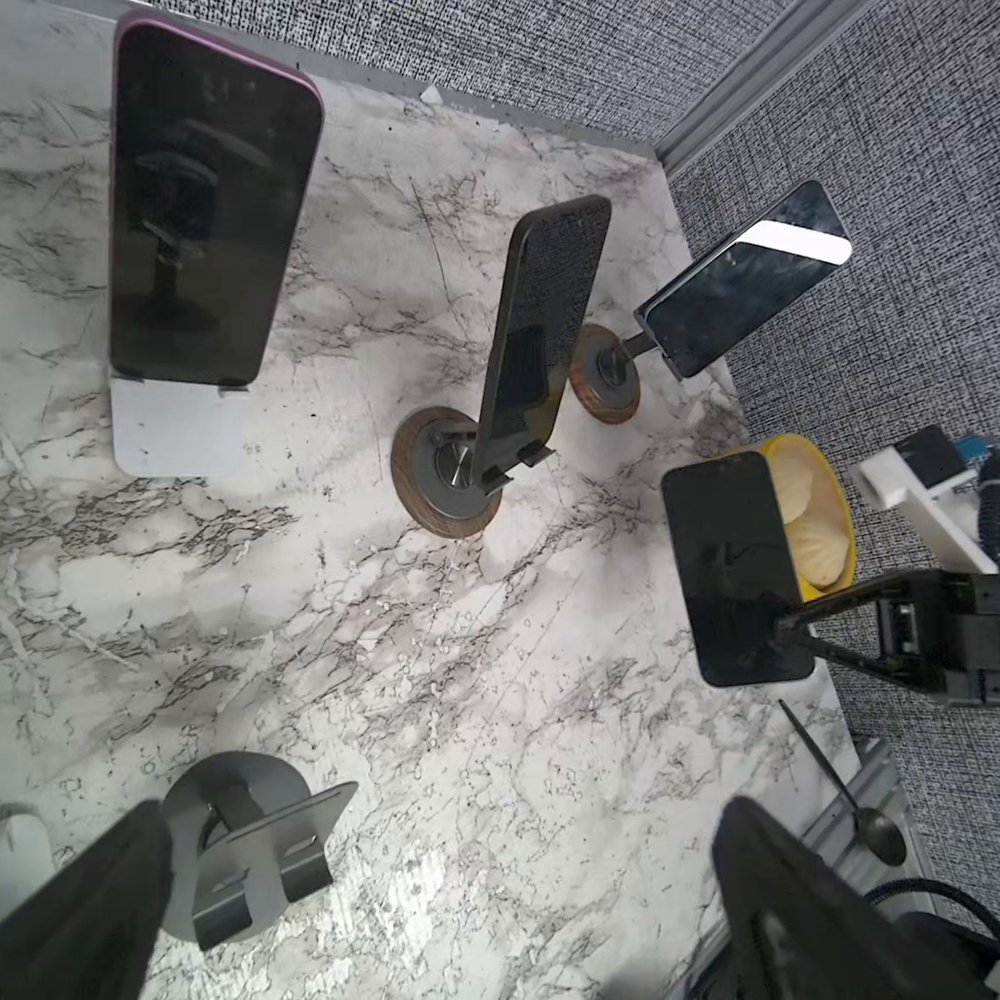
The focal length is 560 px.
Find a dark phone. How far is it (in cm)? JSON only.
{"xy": [559, 237], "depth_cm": 26.4}
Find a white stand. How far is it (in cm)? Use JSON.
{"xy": [176, 422], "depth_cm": 31.6}
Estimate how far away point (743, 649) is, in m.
0.369
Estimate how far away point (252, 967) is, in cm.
28.4
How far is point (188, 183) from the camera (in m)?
0.217
